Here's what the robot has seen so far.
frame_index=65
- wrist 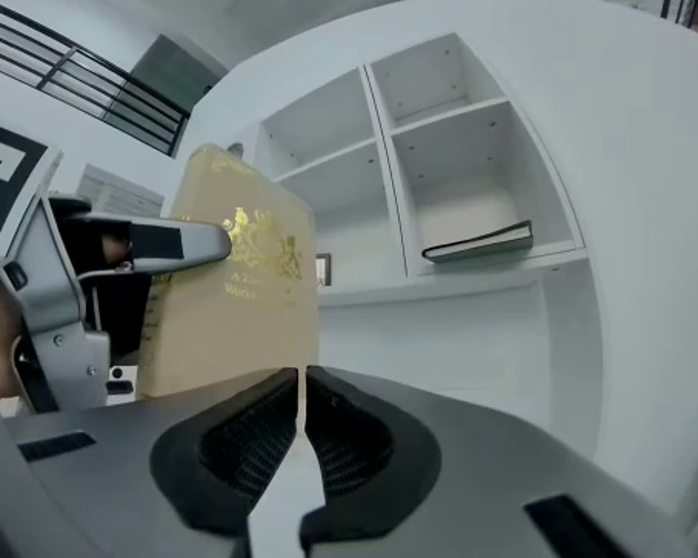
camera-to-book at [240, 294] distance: 7 inches
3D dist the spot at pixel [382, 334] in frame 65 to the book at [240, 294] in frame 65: 20 inches
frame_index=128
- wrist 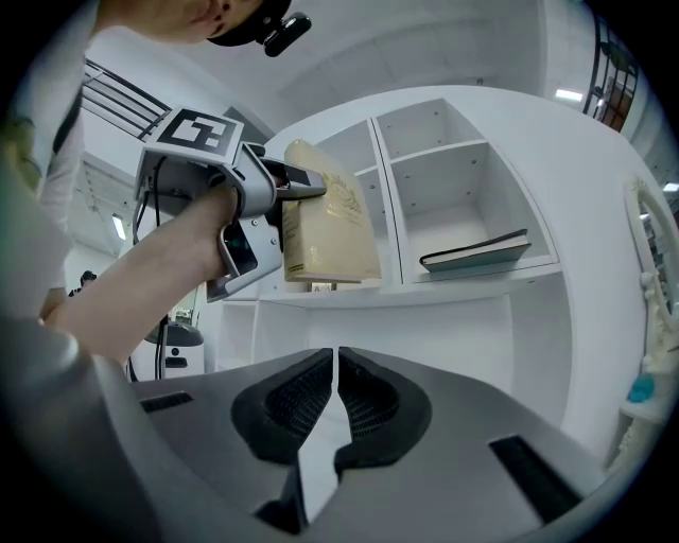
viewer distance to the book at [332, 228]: 8 inches
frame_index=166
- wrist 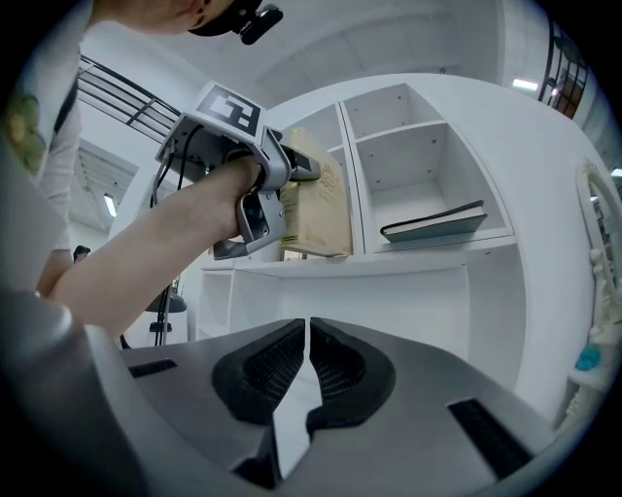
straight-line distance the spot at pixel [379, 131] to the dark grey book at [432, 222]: 25 inches
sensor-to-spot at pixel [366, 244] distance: 10 inches
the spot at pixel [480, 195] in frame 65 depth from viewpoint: 23 inches
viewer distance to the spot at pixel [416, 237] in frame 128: 20 inches
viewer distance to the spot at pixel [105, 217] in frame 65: 3 inches
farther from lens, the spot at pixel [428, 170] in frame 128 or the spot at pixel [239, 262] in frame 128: The spot at pixel [428, 170] in frame 128
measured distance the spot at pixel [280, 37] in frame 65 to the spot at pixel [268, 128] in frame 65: 155 inches
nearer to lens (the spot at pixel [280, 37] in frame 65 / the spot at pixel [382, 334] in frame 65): The spot at pixel [382, 334] in frame 65
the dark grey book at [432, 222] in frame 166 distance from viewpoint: 6 inches
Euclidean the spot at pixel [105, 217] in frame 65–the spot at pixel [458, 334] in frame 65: 25 inches
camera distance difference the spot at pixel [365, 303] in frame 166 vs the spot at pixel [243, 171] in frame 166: 13 inches
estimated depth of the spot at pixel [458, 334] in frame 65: 22 inches
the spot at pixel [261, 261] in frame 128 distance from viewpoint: 5 inches
